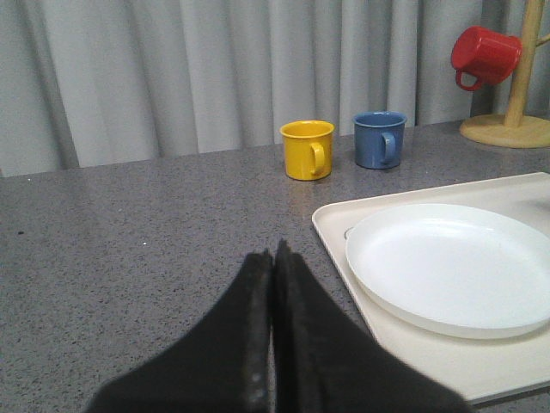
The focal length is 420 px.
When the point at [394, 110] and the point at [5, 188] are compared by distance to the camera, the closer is the point at [5, 188].
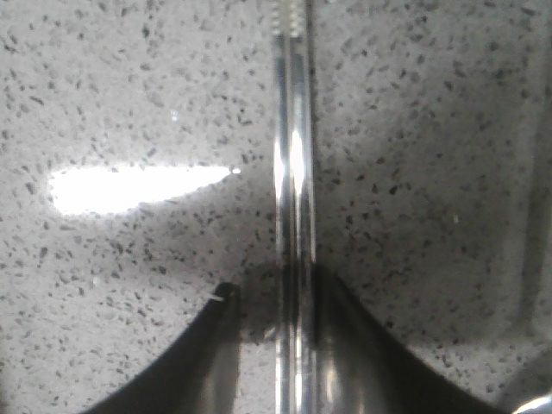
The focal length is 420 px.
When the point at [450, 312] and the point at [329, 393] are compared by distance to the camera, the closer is the point at [329, 393].
